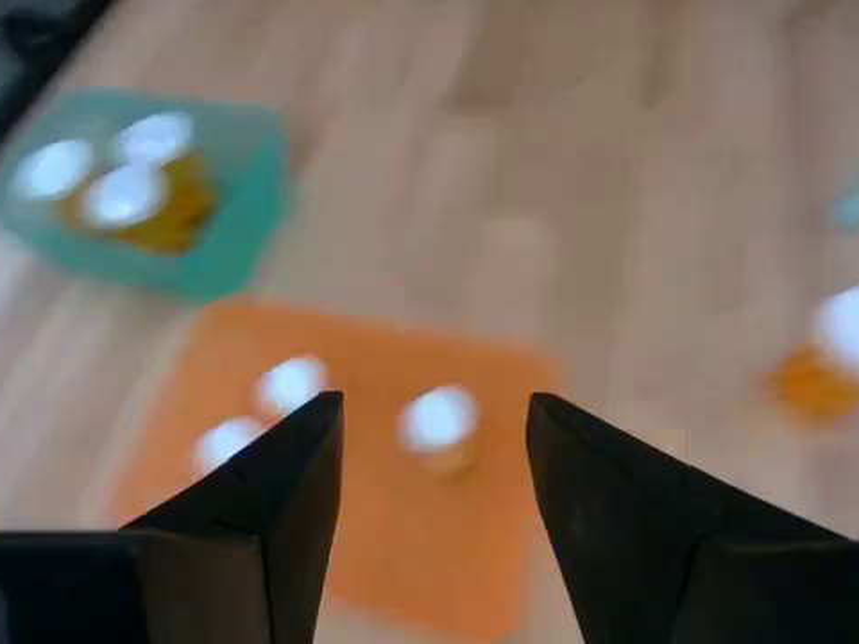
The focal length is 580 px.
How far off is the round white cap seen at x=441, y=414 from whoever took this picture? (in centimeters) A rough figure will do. Somewhere near 26 centimeters.
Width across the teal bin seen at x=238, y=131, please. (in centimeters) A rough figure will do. Maybe 14 centimeters.
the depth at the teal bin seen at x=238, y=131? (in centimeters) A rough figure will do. About 40 centimeters.
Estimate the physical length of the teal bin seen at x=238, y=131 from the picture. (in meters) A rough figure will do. around 0.20 meters
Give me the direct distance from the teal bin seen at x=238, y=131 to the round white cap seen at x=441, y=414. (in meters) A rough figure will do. Around 0.26 meters.
